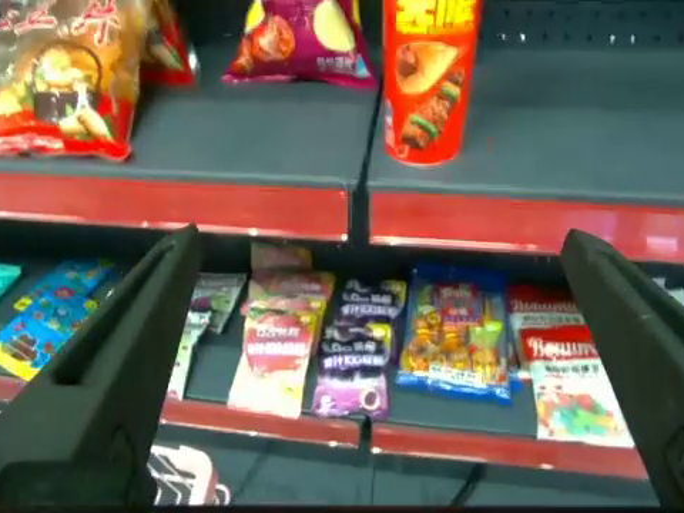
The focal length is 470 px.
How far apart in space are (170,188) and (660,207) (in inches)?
14.77

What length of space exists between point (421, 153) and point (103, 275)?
0.700 m

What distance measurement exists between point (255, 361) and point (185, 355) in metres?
0.110

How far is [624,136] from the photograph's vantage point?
1.308 ft

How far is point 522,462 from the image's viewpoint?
63.8 cm

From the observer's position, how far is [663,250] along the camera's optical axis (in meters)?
0.342

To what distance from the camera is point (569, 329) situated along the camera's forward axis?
27.00 inches

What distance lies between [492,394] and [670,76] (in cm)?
43.2

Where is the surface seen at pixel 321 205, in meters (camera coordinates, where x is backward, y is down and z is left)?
(-0.366, -0.039, 0.015)

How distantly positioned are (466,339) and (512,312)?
10.6 centimetres

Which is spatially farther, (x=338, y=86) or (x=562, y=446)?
(x=562, y=446)

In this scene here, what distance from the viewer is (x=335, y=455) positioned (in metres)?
0.963

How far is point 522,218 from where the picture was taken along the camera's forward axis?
0.347 meters

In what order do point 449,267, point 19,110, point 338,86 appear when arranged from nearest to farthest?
point 19,110, point 338,86, point 449,267

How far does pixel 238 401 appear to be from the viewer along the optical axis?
0.662 m

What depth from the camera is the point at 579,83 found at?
47.6 centimetres

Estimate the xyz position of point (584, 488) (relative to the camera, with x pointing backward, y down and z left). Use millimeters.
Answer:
(-936, 478, -502)

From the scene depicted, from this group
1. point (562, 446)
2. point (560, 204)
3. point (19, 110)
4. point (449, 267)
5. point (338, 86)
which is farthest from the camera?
point (449, 267)

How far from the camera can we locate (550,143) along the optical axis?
395 mm

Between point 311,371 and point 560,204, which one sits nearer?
point 560,204

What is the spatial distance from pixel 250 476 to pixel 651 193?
35.07 inches

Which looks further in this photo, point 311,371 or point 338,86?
point 311,371

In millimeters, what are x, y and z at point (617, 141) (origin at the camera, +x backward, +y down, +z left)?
(-393, -98, -236)
